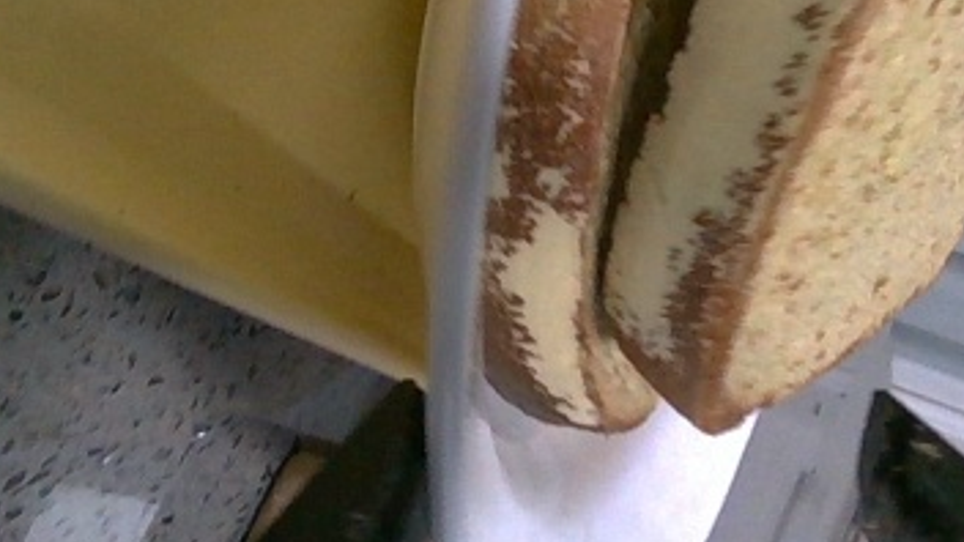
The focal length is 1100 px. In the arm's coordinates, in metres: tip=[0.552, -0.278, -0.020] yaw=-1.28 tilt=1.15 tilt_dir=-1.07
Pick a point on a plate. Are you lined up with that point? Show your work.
Plate: pixel (573, 535)
Going straight down, the gripper lands at: (279, 336)
Error right in the image: about 0.051 m
Error up in the image: about -0.052 m
Image right, in the arm's axes = (cos(yaw), sin(yaw)) = (cos(-1.28), sin(-1.28)) = (0.287, -0.958)
Image up, in the arm's axes = (-sin(yaw), cos(yaw)) = (0.958, 0.287)
Move = error right * image right + error up * image up = 0.051 * (0.287, -0.958) + (-0.052) * (0.958, 0.287) = (-0.035, -0.064) m
Target = tip + move = (0.552, -0.278) + (-0.035, -0.064) = (0.517, -0.342) m
Length of the move = sqrt((-0.035)^2 + (-0.064)^2) = 0.073 m
Lined up (within 0.02 m)? 0.073 >= 0.02, so no
